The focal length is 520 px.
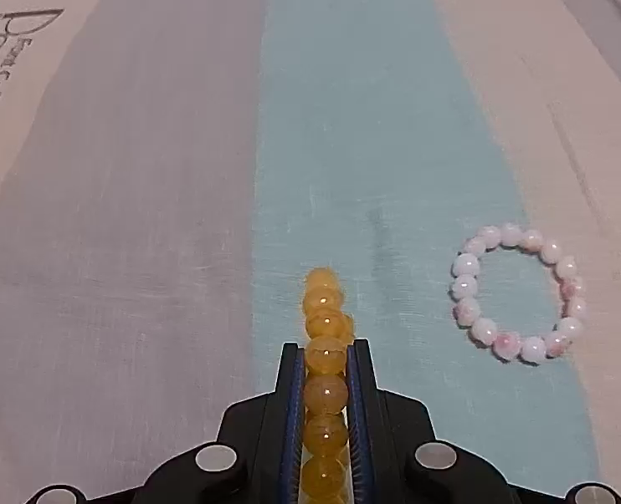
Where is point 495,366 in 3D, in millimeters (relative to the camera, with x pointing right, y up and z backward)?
(81, -50, -211)

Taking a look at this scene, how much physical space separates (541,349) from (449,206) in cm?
9.1

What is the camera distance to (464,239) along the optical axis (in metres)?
0.249

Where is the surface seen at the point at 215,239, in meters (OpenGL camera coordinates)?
(-0.046, 0.006, -0.245)

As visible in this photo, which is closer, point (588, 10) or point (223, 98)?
point (223, 98)

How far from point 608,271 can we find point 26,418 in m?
0.290

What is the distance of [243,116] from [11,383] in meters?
0.195

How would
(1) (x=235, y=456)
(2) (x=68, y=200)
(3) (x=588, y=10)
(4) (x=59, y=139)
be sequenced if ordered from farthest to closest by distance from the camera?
(3) (x=588, y=10)
(4) (x=59, y=139)
(2) (x=68, y=200)
(1) (x=235, y=456)

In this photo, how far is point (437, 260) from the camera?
9.51 inches

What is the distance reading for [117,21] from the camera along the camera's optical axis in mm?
361

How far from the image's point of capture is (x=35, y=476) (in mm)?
176

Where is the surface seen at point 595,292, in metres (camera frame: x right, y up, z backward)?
(0.145, -0.021, -0.233)

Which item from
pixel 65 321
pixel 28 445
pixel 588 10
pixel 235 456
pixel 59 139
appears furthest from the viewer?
pixel 588 10

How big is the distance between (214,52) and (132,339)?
0.215 m

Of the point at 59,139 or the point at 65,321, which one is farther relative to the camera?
the point at 59,139

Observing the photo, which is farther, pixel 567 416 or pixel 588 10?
pixel 588 10

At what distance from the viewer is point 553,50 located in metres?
0.364

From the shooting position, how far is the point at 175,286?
0.229m

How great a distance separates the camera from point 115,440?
0.188 metres

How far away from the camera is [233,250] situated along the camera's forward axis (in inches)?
9.52

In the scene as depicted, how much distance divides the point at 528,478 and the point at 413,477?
0.147 meters

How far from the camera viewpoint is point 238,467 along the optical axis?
0.073 metres

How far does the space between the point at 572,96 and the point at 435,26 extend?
0.394ft
